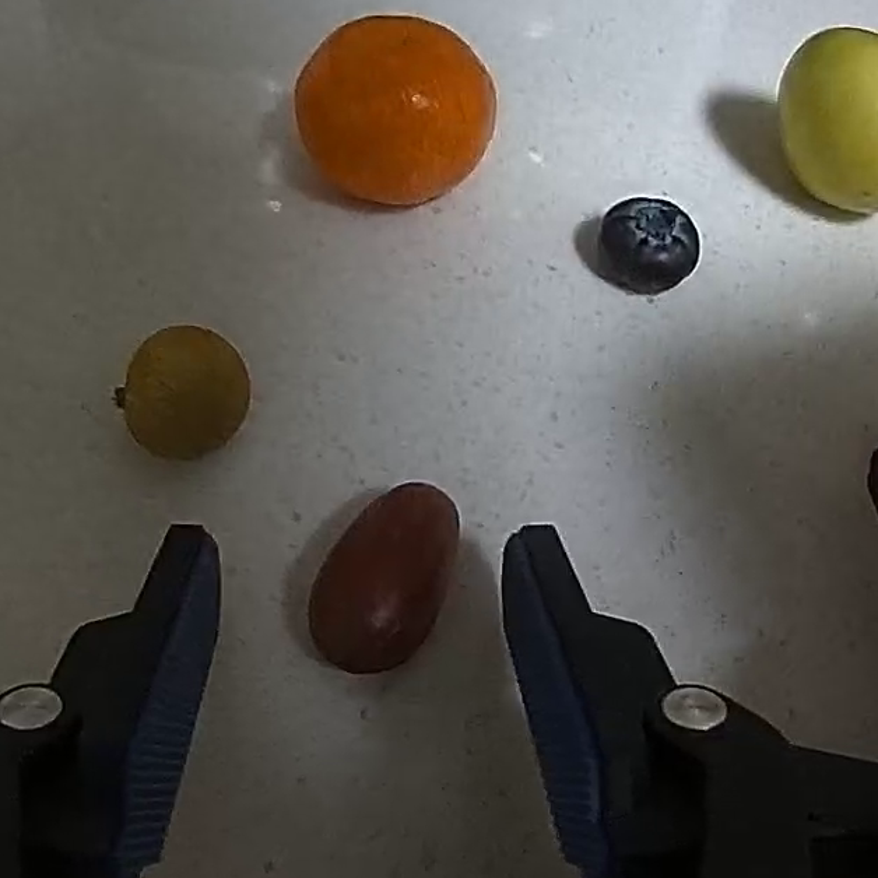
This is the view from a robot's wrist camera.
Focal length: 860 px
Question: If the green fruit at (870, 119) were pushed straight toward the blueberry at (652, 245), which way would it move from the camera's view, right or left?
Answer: left

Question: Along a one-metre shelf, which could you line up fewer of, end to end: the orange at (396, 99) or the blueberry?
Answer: the orange

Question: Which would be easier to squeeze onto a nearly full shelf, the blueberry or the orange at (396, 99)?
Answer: the blueberry

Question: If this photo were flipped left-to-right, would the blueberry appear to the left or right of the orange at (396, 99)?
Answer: left

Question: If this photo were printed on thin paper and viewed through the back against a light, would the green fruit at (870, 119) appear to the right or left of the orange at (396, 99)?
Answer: left

